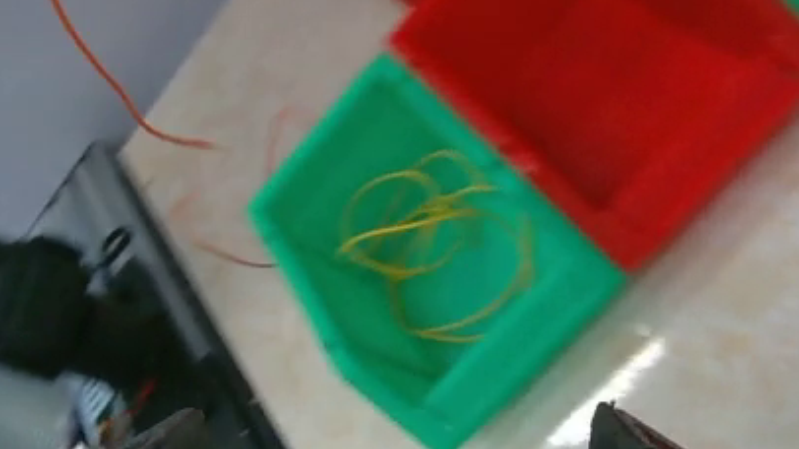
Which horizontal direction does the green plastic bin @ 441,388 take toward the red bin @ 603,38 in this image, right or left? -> right
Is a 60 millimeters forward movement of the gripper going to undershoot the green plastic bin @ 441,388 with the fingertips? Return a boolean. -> true
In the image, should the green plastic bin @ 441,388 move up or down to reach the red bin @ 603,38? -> up
